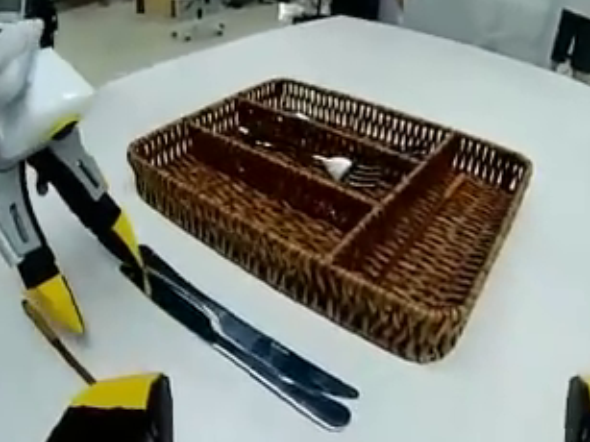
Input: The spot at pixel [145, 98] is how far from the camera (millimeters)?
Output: Approximately 628 millimeters
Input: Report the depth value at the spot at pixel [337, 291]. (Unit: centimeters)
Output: Approximately 27 centimeters
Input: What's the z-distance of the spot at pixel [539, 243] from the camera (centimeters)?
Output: Approximately 36 centimeters
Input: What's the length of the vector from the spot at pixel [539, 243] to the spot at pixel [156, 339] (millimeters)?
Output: Approximately 362 millimeters
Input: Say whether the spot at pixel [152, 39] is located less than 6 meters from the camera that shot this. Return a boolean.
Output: True
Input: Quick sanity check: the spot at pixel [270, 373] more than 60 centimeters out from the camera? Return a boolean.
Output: False
